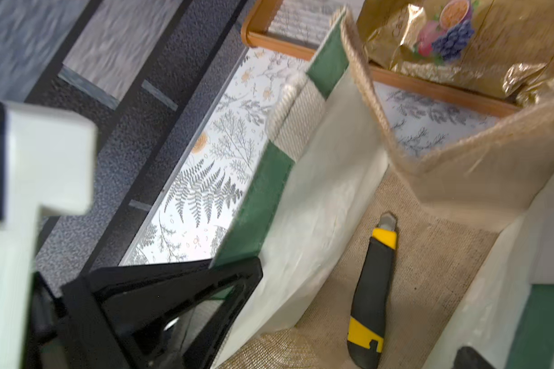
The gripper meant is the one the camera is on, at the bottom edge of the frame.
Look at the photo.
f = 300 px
Q1. Fingertips: closer than 0.1 m to the yellow-and-black knife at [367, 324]? (yes/no)
A1. no

